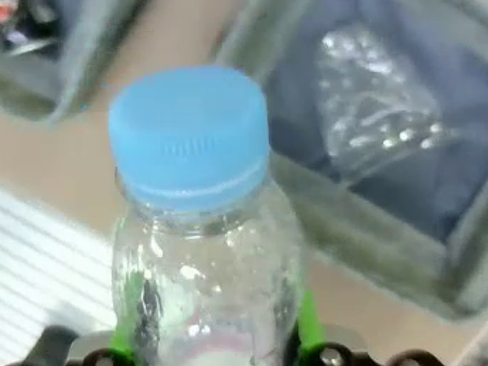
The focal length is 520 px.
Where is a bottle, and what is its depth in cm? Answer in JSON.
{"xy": [210, 267], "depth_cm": 10.3}
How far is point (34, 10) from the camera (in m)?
0.40
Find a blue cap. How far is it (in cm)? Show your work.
Position in the image: (187, 127)
Opposite edges: (111, 145), (268, 134)
Size in the image = √((268 - 111)² + (145 - 134)²) = 157 px
Actual size ≈ 2.9 cm
Depth = focal length · actual size / size in the image = 520 · 2.9 / 157 = 9.6 cm
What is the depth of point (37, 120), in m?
0.39
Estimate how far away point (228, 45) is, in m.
0.34
